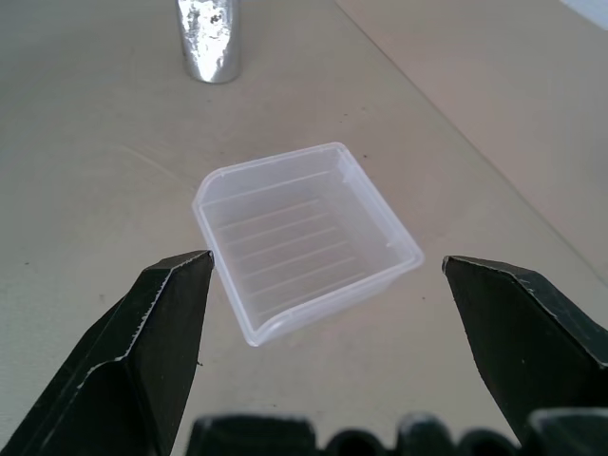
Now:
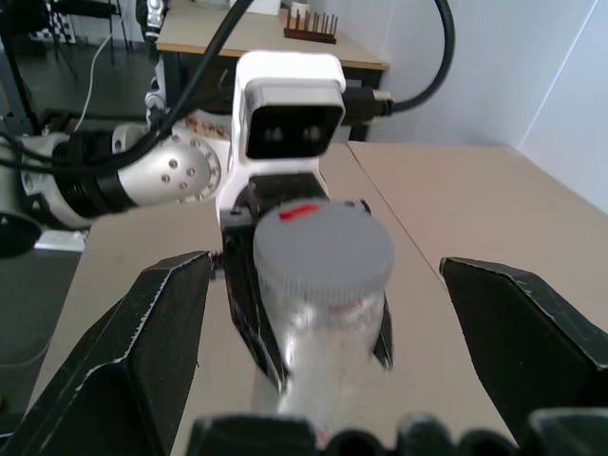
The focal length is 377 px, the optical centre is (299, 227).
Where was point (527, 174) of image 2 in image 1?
out of view
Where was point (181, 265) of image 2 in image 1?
on the gripper
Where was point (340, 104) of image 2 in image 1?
out of view
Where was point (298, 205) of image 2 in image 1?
out of view
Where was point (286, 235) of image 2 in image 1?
out of view
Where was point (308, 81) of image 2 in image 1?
out of view
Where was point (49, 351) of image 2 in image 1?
out of view
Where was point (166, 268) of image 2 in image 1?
on the gripper
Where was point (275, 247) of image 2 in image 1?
out of view
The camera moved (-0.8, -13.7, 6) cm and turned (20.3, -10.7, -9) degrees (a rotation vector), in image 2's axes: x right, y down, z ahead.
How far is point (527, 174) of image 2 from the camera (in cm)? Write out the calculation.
Same point in image 1: out of view, so can't triangulate
Depth by eye ≈ 77.6 cm
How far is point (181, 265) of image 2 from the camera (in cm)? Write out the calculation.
Same point in image 1: it moves with the camera, so can't triangulate
Depth by eye ≈ 8.1 cm
